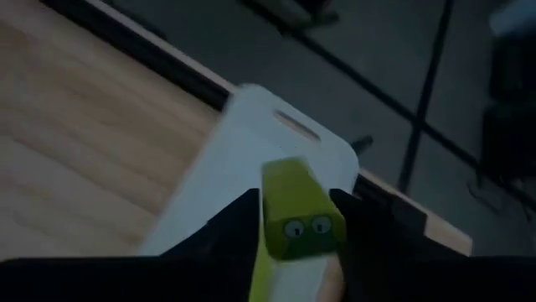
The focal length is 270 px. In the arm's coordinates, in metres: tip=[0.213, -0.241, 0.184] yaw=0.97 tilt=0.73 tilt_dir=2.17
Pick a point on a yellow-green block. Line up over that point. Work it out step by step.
Yellow-green block: pixel (295, 213)
Going straight down, the gripper lands at: (296, 198)
Error right in the picture: about -0.010 m
Error up in the picture: about -0.008 m
Picture right, in the arm's axes = (cos(yaw), sin(yaw)) = (cos(0.97), sin(0.97)) = (0.565, 0.825)
Picture up, in the arm's axes = (-sin(yaw), cos(yaw)) = (-0.825, 0.565)
Move = error right * picture right + error up * picture up = -0.010 * (0.565, 0.825) + (-0.008) * (-0.825, 0.565) = (0.001, -0.013) m
New position = tip + move = (0.213, -0.241) + (0.001, -0.013) = (0.214, -0.254) m
Length of the move = sqrt(0.001^2 + (-0.013)^2) = 0.013 m
Already lined up (within 0.02 m)? 0.013 < 0.02, so yes
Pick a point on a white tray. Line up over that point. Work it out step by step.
White tray: pixel (250, 143)
Going straight down, the gripper lands at: (296, 198)
Error right in the picture: about 0.016 m (measured in the arm's xy plane; from this camera angle, the point appears left of the landing spot)
Error up in the picture: about 0.074 m
Picture right, in the arm's axes = (cos(yaw), sin(yaw)) = (cos(0.97), sin(0.97)) = (0.565, 0.825)
Picture up, in the arm's axes = (-sin(yaw), cos(yaw)) = (-0.825, 0.565)
Move = error right * picture right + error up * picture up = 0.016 * (0.565, 0.825) + 0.074 * (-0.825, 0.565) = (-0.052, 0.055) m
New position = tip + move = (0.213, -0.241) + (-0.052, 0.055) = (0.161, -0.186) m
Length of the move = sqrt((-0.052)^2 + 0.055^2) = 0.076 m
Already lined up (within 0.02 m)? 0.076 >= 0.02, so no
